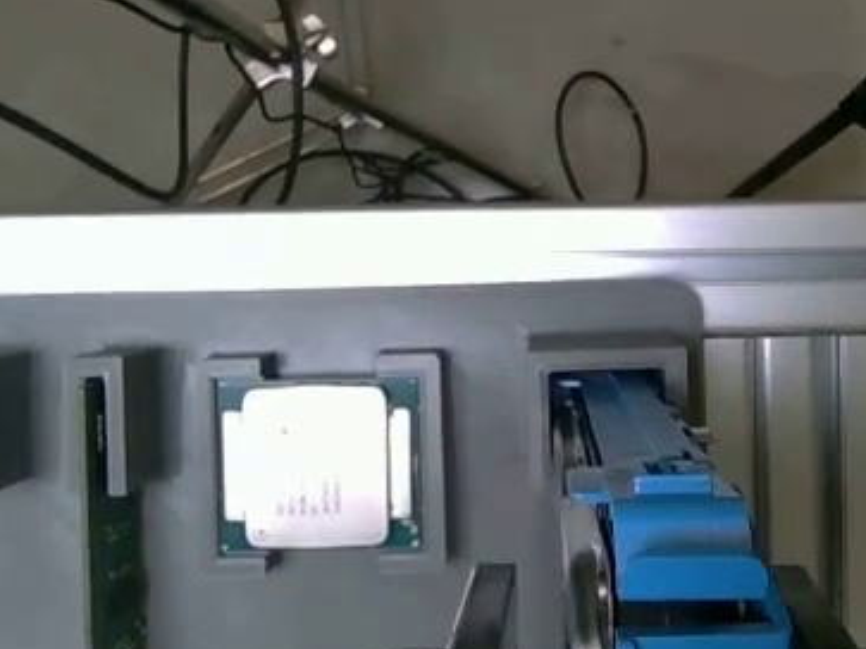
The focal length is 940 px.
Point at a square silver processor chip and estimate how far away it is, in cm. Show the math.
Pixel: (308, 444)
Endpoints: (225, 466), (390, 466)
Span in pixels = 390 − 225 = 165 px
True span ≈ 4.3 cm
Distance = focal length × true span ÷ span in pixels = 940 × 4.3 ÷ 165 = 24.5 cm
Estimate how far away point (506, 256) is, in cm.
26.4
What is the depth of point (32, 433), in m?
0.26
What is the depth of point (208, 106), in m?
1.08
